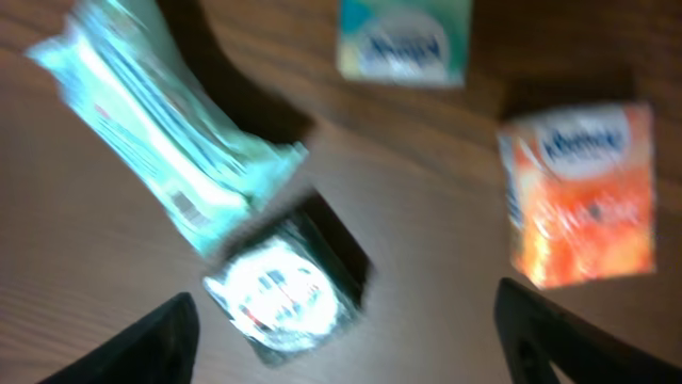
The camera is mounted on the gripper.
Would a 4 cm forward shift leave the gripper's fingertips short of the round label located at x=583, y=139?
A: Yes B: No

A

To reach the round label in this image, which way should the teal packet located at x=403, y=36 go vertically?
A: down B: up

A

Would a person carrying the round label over to the teal packet located at x=403, y=36 have to move it toward the right or the left side of the photo?
A: left B: right

A

To get to the teal packet located at x=403, y=36, what vertical direction in the photo does the green packet located at x=211, y=170 need to move in?
A: down B: up

B

Does the green packet located at x=211, y=170 sit left of your fingertips?
A: Yes B: No

A

